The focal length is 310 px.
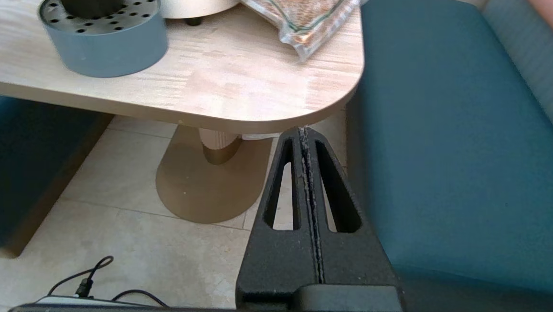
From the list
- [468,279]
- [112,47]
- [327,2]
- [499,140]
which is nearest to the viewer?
[112,47]

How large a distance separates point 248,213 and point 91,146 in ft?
1.929

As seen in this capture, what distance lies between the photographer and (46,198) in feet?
2.834

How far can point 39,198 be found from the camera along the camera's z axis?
33.03 inches

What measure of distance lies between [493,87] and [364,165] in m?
0.468

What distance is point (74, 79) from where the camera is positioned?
306 millimetres

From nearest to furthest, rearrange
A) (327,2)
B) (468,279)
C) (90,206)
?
(327,2) → (468,279) → (90,206)

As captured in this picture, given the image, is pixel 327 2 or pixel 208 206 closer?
pixel 327 2

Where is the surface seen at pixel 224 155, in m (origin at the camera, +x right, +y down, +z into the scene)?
(-0.172, -0.001, 1.011)

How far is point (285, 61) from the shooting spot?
1.172 feet

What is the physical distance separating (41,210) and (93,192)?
14.1 centimetres

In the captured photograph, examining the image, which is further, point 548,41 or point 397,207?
point 548,41

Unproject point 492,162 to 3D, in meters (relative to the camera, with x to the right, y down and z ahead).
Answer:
(0.479, 0.014, 0.674)

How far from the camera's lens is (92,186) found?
96.1cm

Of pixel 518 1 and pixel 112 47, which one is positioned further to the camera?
pixel 518 1

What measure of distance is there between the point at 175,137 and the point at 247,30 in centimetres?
78.4

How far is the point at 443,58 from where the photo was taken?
35.43 inches

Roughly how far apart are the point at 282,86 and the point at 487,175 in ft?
1.842

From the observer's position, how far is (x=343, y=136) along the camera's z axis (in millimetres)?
1101

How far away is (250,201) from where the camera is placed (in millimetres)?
961

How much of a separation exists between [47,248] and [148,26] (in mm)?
835

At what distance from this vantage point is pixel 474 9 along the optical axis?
110.6 centimetres

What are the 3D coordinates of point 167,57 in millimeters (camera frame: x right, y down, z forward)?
(-124, -112, 343)
